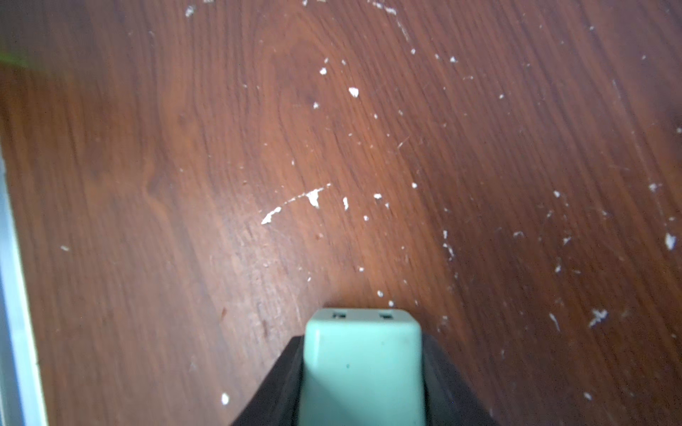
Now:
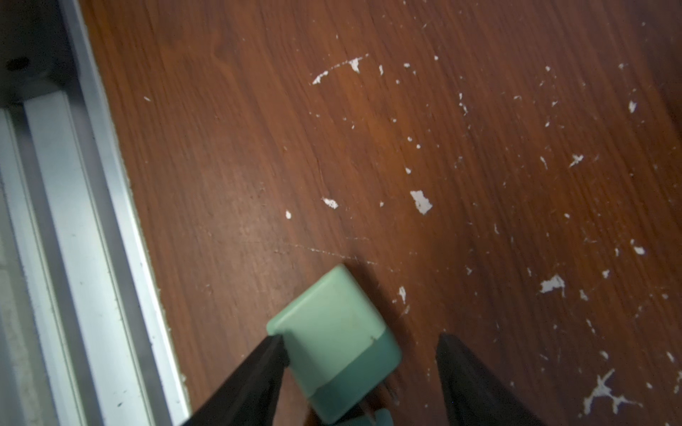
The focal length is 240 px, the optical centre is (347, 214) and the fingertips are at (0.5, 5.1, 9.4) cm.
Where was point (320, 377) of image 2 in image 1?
out of view
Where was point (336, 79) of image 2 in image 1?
[291, 217]
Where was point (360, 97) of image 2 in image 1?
[318, 240]
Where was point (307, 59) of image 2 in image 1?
[255, 193]
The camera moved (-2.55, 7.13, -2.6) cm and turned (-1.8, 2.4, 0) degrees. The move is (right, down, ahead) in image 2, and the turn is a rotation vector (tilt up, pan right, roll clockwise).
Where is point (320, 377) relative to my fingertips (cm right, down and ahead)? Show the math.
In image 1: out of view, so can't triangulate
Depth by eye ≈ 9.6 cm
Right of the camera ≈ -1.1 cm
Down from the camera ≈ 6.2 cm
From the fingertips = (right, down, depth) − fingertips = (-1.1, 6.2, 9.6) − (0.5, 5.1, 9.4) = (-1.6, 1.1, 0.2) cm
Between the fingers? maybe
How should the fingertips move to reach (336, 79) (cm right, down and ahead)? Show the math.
In image 1: (291, 217)
Lens distortion: small
Corrected for the turn = (291, 217) rotated by (1.8, -2.4, 0) degrees = (280, 209)
Parallax in y = 209 − 79 = 130 px
Pixels from centre = 209 − 214 = -5 px
Depth = (focal length × move down − pixels from centre × move ahead) ÷ parallax = (240 × 7.13 − (-5) × (-2.6)) ÷ 130 = (1711.2 − 13) ÷ 130 = 1698.2 ÷ 130 = 13.1 cm
Right of the camera ≈ -0.6 cm
Down from the camera ≈ -6.9 cm
From the fingertips = (right, down, depth) − fingertips = (-0.6, -6.9, 13.1) − (0.5, 5.1, 9.4) = (-1.1, -12.0, 3.7) cm
Between the fingers? no
